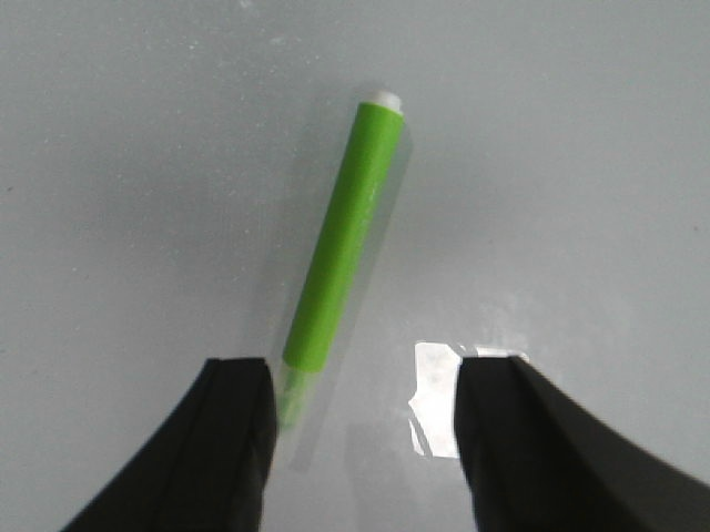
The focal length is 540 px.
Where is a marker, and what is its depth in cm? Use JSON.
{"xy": [378, 122], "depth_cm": 17.8}
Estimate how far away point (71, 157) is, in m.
0.20
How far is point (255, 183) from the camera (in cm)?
19.6
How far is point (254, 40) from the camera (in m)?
0.19
